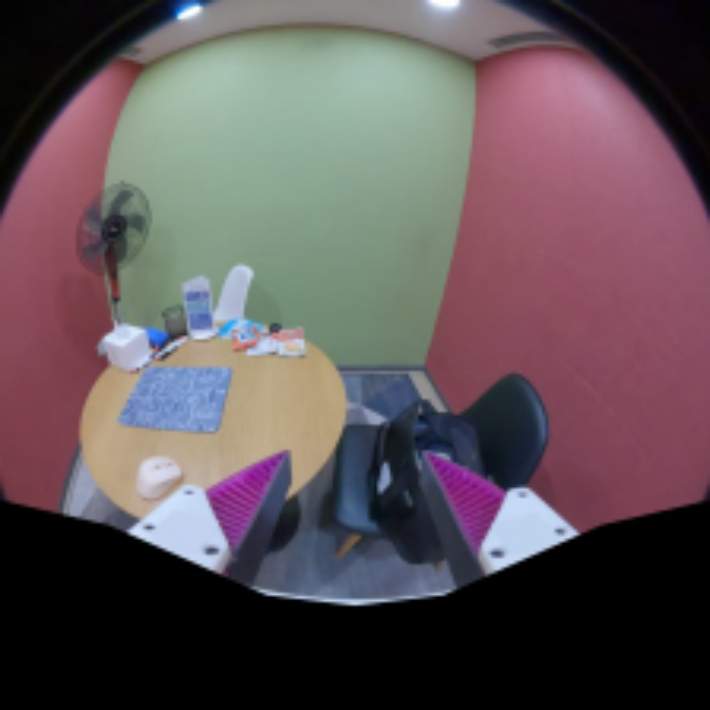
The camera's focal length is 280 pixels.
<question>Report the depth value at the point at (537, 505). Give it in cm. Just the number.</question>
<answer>7.7</answer>
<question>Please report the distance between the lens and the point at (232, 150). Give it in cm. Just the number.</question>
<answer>109.6</answer>
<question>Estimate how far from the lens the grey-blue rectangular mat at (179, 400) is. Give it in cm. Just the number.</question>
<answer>59.3</answer>
